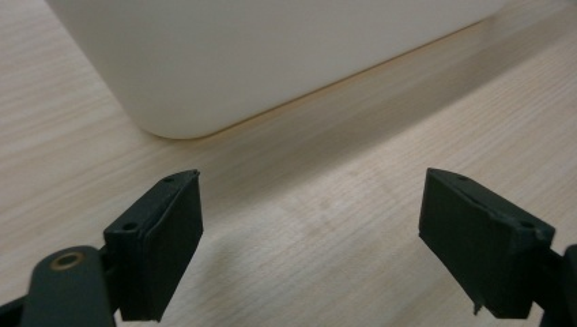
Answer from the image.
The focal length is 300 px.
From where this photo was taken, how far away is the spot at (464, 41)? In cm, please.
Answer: about 19.4 centimeters
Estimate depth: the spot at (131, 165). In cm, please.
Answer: about 13.6 centimeters
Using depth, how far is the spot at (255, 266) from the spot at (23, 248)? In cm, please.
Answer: about 9.1 centimeters
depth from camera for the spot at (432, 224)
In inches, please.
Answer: about 3.5 inches
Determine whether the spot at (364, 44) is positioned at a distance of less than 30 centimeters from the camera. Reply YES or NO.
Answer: YES
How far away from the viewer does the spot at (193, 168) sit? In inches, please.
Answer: about 5.4 inches
